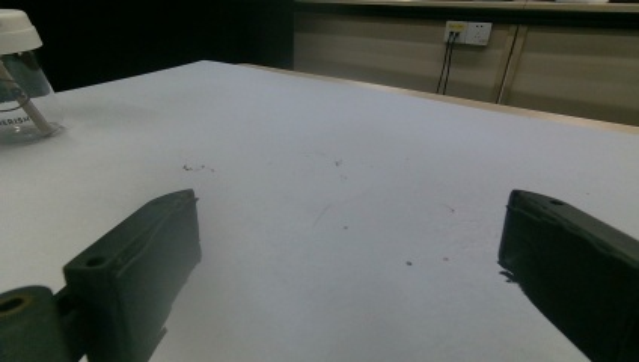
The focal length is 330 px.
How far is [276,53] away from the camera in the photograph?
1.404 metres

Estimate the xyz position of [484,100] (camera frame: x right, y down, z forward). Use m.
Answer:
(0.717, -0.348, 1.412)

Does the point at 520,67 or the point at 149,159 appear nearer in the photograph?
the point at 149,159

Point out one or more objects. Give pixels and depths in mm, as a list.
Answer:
- jar [18, 74]: 309 mm

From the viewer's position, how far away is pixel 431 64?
1.443 m

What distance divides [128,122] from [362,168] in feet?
0.923

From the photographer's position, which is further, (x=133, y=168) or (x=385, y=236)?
(x=133, y=168)

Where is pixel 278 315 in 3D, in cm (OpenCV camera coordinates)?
(-2.0, 6.6, 15.9)

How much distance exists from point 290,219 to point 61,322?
17.1cm

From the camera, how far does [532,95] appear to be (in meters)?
1.303

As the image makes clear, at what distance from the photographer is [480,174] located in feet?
0.905

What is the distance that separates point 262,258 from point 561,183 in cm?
24.5

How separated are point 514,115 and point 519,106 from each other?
1.138m

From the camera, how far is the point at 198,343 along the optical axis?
0.482ft

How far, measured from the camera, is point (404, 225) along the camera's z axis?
0.217m

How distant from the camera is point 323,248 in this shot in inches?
7.86

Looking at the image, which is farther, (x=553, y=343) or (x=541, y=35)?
(x=541, y=35)

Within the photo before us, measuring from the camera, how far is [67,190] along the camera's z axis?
25.6 centimetres
